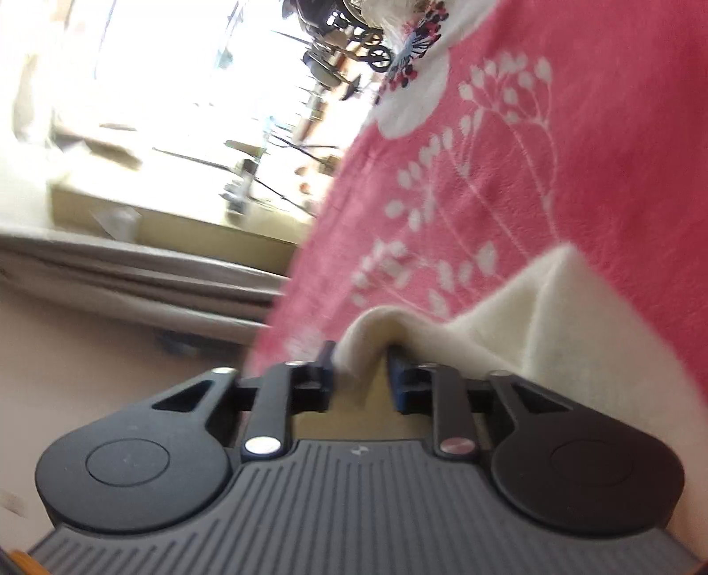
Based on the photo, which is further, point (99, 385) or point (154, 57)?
point (154, 57)

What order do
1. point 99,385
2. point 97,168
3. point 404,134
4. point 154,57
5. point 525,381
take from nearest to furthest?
point 525,381 < point 404,134 < point 99,385 < point 97,168 < point 154,57

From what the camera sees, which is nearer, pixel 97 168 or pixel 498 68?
pixel 498 68

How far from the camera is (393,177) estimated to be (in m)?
0.296

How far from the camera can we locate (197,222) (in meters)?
1.604

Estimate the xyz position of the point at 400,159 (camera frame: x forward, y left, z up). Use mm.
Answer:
(292, -37, 108)

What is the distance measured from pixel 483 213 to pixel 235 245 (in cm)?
169.5

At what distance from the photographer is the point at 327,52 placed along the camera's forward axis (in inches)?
61.47

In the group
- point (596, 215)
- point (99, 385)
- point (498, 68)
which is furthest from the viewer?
point (99, 385)

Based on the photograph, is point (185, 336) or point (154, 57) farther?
point (154, 57)

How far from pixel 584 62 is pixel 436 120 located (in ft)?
0.460

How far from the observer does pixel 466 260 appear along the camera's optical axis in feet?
0.638

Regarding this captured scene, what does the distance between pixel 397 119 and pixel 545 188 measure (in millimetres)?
210

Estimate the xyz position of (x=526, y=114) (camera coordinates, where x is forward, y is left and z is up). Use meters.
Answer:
(0.168, -0.102, 0.099)

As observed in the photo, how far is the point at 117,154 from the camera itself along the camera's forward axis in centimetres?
165.3

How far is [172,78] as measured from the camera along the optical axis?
2147mm

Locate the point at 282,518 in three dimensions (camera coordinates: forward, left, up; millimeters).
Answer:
(37, 11, -35)

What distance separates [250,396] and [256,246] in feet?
5.762

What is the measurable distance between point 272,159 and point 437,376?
1.780 metres

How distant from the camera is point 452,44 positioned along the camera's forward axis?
0.823ft

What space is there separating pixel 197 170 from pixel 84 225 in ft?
2.808

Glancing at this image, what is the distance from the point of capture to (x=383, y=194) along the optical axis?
11.96 inches

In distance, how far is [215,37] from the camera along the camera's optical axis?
2033 mm
